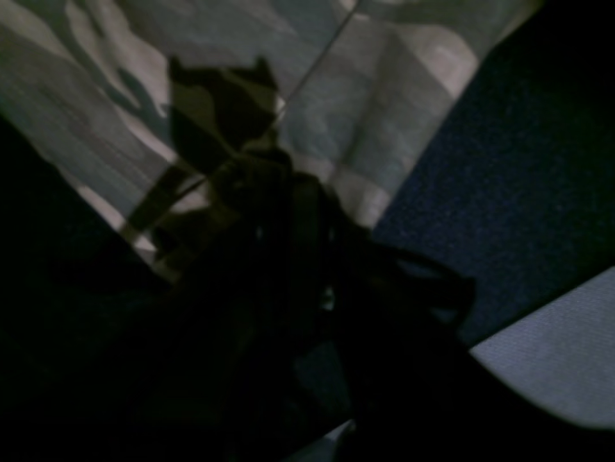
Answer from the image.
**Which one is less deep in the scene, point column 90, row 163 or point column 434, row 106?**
point column 434, row 106

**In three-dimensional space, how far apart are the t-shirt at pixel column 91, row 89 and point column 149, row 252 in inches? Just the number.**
2.5

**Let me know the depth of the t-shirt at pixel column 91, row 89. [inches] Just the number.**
4.8

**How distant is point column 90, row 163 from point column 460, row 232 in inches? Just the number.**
5.6

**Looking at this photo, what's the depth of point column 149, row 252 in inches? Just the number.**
5.4

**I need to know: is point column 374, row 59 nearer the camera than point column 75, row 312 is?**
yes

